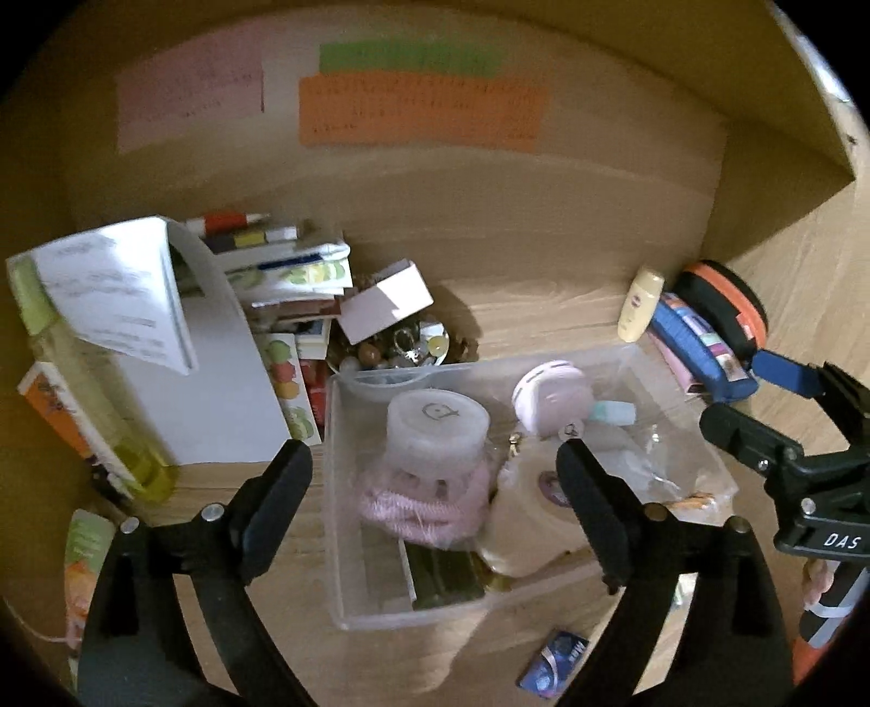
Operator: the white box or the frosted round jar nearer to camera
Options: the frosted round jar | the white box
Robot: the frosted round jar
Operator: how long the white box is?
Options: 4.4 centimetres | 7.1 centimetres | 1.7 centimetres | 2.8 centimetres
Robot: 7.1 centimetres
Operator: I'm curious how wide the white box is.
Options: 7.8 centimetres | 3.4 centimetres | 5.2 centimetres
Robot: 3.4 centimetres
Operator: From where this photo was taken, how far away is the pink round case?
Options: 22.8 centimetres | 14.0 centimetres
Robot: 22.8 centimetres
